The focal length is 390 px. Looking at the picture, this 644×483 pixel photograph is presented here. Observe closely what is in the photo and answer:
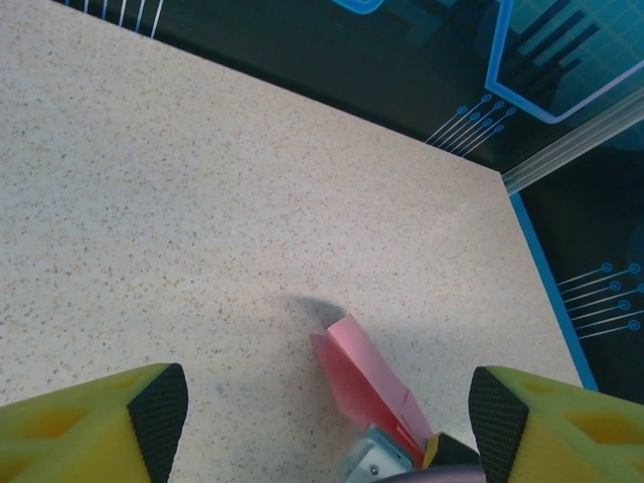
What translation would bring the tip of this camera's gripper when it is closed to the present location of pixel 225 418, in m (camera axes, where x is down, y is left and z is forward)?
(0.120, 0.085, 0.247)

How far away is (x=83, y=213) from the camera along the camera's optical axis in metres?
0.350

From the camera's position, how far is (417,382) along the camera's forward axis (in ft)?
1.563

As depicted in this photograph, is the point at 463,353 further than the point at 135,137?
Yes

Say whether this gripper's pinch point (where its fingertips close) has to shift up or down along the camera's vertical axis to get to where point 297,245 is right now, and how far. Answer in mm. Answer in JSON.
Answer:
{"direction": "up", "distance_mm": 29}

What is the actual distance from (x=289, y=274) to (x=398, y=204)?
251 mm

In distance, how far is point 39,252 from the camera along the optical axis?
31.8 centimetres

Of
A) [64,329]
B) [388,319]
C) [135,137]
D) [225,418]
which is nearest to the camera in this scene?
[64,329]

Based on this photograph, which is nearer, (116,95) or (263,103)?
(116,95)

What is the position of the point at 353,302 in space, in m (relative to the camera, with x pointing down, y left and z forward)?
(0.075, -0.039, 0.477)

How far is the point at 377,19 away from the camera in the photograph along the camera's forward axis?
1.720 feet

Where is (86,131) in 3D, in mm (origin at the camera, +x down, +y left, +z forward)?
(-109, 234, 386)

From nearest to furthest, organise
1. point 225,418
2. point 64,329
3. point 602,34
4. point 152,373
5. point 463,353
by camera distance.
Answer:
point 152,373, point 64,329, point 225,418, point 463,353, point 602,34

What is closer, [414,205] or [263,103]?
[263,103]

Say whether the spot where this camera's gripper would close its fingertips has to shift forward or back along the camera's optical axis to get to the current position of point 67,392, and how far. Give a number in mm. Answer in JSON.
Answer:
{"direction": "back", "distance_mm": 20}

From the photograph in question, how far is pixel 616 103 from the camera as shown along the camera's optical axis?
0.729 meters

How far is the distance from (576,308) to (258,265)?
0.678 metres

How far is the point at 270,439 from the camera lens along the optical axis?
0.353 metres

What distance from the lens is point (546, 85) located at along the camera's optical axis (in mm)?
670

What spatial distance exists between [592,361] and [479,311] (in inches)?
12.42

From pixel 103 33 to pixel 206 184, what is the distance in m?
0.217

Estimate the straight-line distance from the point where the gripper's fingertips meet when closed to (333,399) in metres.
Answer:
0.338

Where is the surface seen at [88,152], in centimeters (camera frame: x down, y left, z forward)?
(-8.6, 22.7, 37.7)

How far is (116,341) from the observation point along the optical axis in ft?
1.050

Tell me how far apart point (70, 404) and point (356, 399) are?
33.8cm

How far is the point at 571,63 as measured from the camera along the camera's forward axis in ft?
2.079

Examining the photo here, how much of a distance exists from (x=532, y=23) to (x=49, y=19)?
2.031ft
